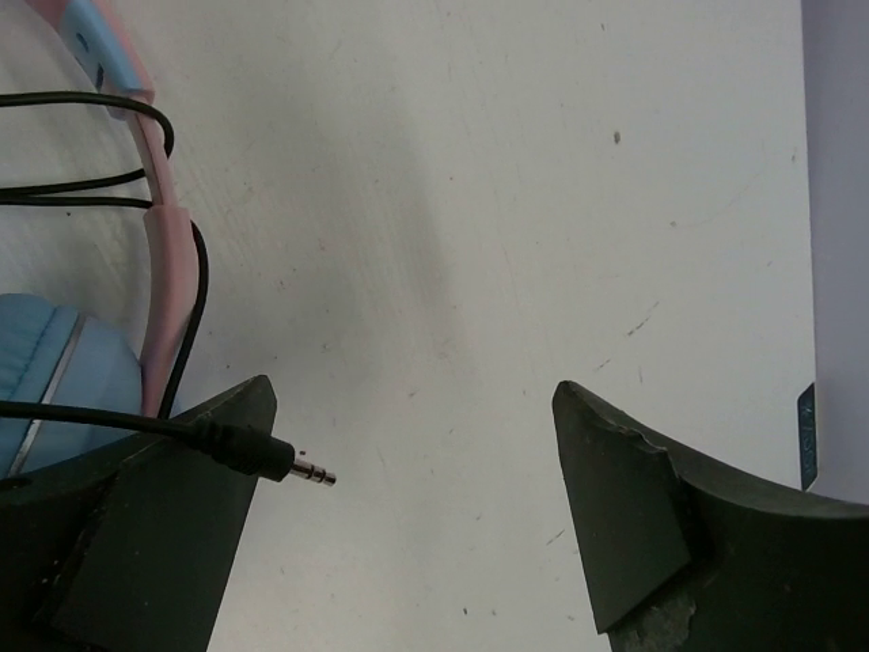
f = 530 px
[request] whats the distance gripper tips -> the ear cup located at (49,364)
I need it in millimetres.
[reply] 87 mm.
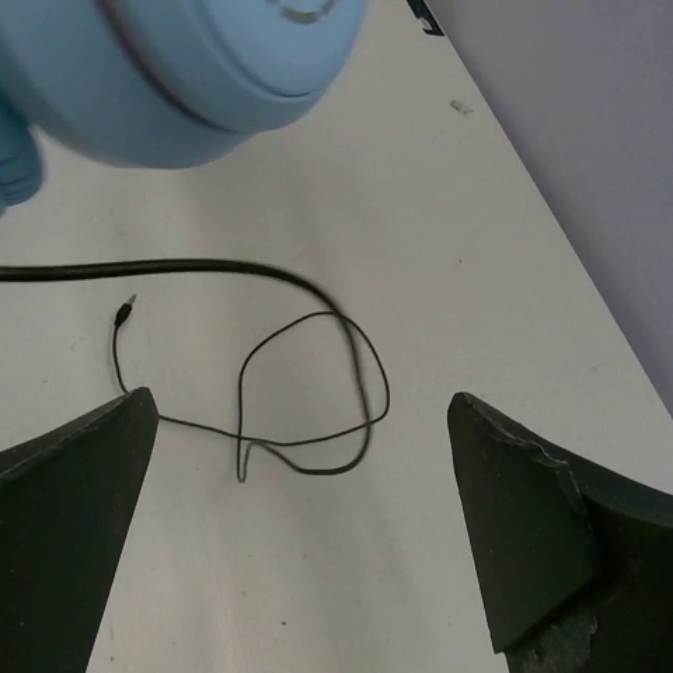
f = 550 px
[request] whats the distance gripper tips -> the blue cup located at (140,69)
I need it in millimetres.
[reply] 90 mm.
